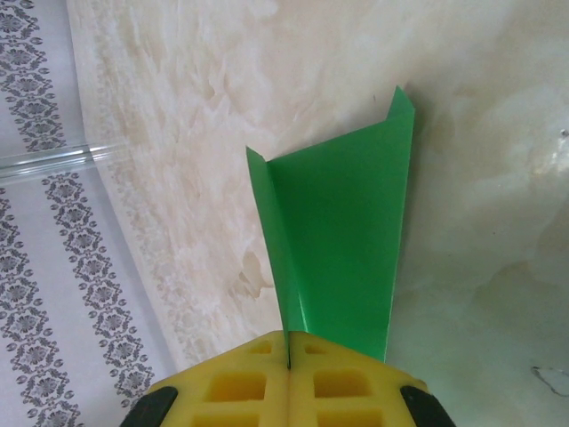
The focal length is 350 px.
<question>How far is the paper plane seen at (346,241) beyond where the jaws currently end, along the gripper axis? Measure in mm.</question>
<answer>39 mm</answer>
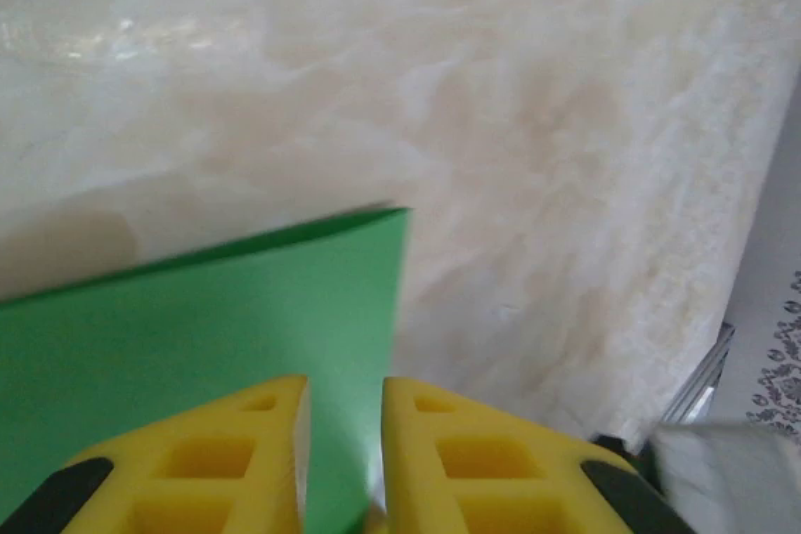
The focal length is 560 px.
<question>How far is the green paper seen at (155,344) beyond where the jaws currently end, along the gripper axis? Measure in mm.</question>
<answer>11 mm</answer>
